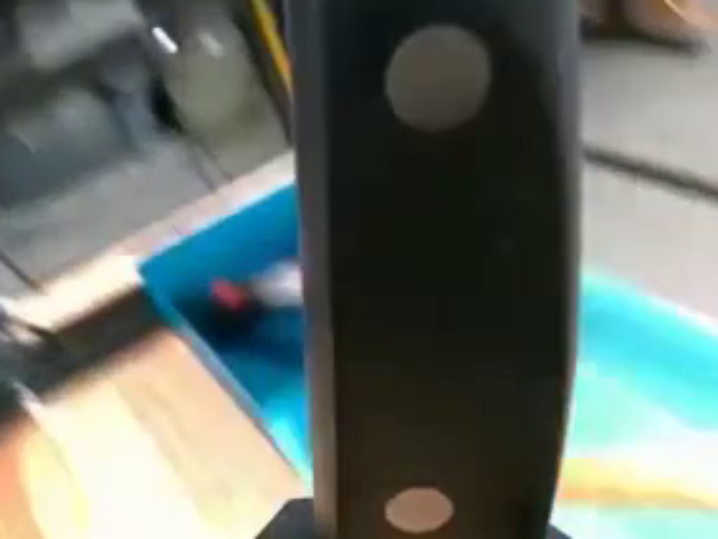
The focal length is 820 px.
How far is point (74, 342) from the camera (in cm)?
64.9
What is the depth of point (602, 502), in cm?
32.8
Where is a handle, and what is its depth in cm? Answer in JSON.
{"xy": [433, 16], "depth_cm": 5.0}
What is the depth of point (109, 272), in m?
0.742
